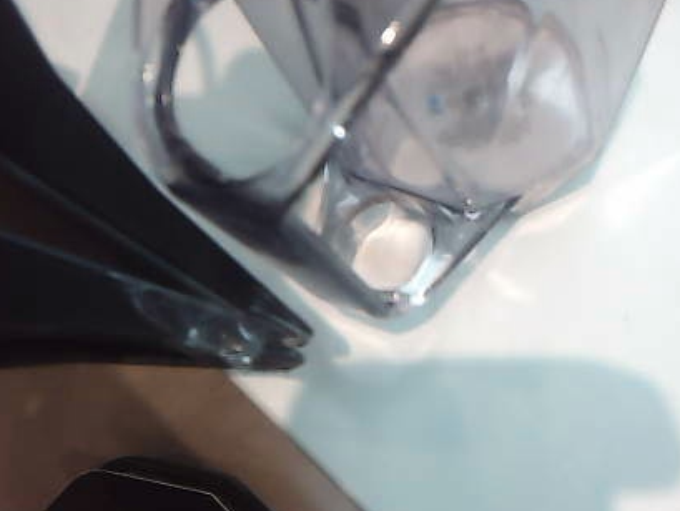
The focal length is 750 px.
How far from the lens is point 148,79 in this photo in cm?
20.9

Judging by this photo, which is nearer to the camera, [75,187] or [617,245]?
[75,187]

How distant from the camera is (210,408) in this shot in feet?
2.86

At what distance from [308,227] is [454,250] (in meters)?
0.04

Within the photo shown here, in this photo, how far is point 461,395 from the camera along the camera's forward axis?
6.38 inches

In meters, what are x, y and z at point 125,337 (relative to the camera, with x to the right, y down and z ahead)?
(-0.032, 0.012, 0.113)

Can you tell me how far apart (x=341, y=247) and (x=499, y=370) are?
47 millimetres

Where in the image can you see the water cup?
(456,94)

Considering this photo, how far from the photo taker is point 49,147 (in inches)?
4.24

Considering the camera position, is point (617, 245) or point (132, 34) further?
point (132, 34)

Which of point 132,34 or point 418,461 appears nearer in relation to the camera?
point 418,461

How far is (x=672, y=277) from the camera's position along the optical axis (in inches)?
6.28

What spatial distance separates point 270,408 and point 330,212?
0.05 metres

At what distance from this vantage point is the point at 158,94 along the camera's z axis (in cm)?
20.7

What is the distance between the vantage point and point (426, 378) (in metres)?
0.17

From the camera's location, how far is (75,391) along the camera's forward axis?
917 millimetres

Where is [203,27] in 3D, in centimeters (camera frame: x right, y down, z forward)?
(-3.7, -6.1, 21.1)

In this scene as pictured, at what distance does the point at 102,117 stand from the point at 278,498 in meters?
0.73
